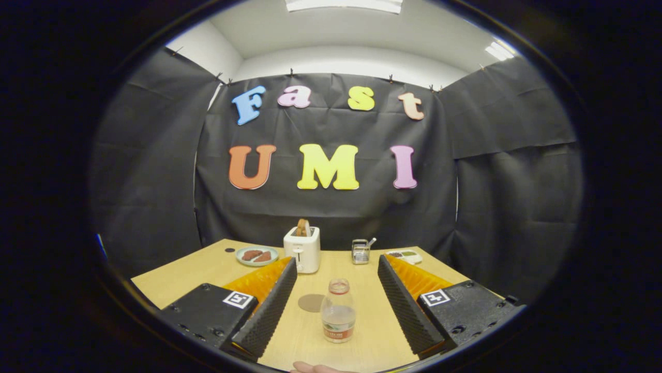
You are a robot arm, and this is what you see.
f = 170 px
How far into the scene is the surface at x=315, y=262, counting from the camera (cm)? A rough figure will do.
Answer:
58 centimeters.
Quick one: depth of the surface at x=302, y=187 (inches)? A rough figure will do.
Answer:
37 inches.
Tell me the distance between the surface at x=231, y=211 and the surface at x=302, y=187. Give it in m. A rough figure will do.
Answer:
0.49 meters.
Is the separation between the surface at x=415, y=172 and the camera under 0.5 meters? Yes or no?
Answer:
No.
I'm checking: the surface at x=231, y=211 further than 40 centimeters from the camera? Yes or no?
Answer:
Yes.
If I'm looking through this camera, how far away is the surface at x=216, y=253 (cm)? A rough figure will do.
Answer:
62 centimeters.
